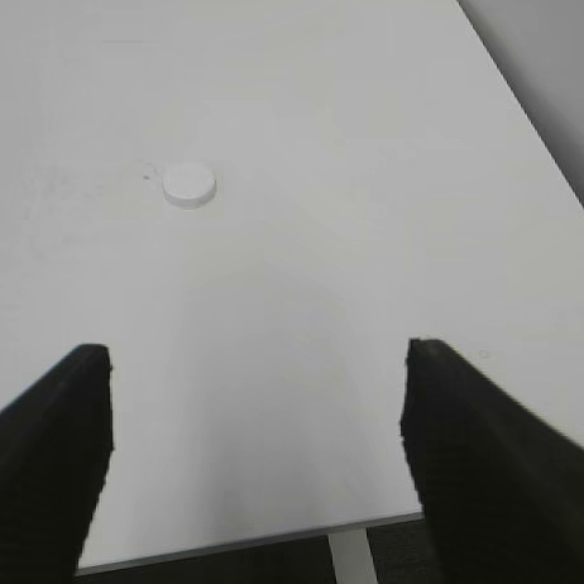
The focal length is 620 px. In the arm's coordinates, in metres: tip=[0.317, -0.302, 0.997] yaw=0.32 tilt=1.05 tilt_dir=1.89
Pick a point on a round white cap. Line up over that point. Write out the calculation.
Round white cap: pixel (190, 182)
Going straight down, the gripper lands at: (253, 582)
Offset right in the picture ~ -0.046 m
Offset up in the picture ~ 0.271 m
Picture right, in the arm's axes = (cos(yaw), sin(yaw)) = (cos(0.32), sin(0.32)) = (0.949, 0.315)
Picture up, in the arm's axes = (-sin(yaw), cos(yaw)) = (-0.315, 0.949)
Move = offset right * picture right + offset up * picture up = -0.046 * (0.949, 0.315) + 0.271 * (-0.315, 0.949) = (-0.129, 0.243) m
Target = tip + move = (0.317, -0.302) + (-0.129, 0.243) = (0.188, -0.059) m
Distance to move = sqrt((-0.129)**2 + 0.243**2) = 0.275 m
Lined up before the move (within 0.02 m)? 0.275 >= 0.02, so no
